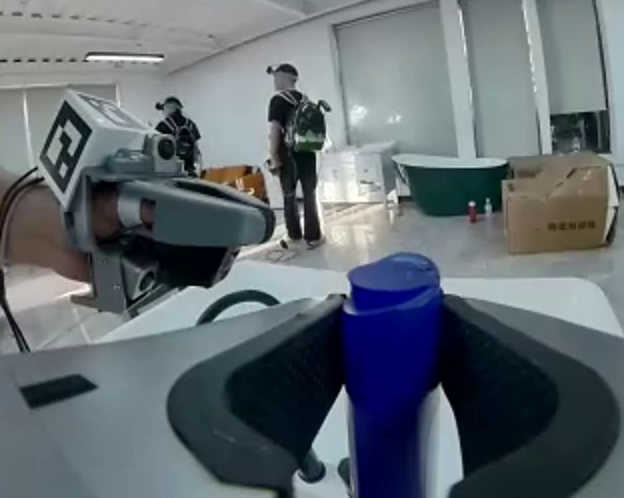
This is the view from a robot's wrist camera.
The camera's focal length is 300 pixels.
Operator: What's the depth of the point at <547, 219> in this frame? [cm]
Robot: around 178.5 cm
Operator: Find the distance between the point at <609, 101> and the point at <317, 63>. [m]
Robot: around 3.957 m
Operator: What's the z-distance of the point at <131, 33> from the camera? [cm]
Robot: around 354.4 cm
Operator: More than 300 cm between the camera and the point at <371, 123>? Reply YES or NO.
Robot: YES
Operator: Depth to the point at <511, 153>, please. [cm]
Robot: around 305.1 cm
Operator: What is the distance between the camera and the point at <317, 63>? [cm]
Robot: around 379.6 cm
